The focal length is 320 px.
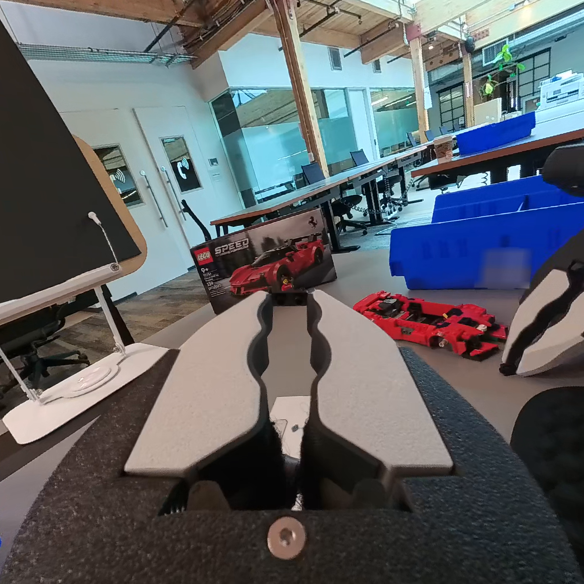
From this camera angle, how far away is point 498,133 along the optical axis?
1.624 meters

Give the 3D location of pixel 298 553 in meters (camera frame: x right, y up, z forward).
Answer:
(0.001, -0.041, 0.046)

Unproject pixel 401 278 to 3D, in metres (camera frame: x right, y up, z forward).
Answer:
(0.189, 0.020, 0.563)

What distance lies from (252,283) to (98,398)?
33.0 centimetres

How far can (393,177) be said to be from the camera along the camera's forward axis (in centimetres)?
485.0

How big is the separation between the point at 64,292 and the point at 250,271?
1.018ft

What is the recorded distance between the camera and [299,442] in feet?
0.878

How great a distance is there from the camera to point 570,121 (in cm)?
165.6

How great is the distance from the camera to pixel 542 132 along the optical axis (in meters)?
1.579

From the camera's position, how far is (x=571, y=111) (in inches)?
91.86

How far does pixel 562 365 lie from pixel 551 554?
0.294 meters

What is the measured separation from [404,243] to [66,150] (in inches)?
20.88

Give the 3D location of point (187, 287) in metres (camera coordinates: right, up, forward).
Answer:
(-1.397, 0.031, 4.230)

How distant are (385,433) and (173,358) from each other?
0.060 metres

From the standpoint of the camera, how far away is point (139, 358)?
0.542m

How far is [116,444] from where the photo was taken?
0.065 meters

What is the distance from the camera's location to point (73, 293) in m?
0.460
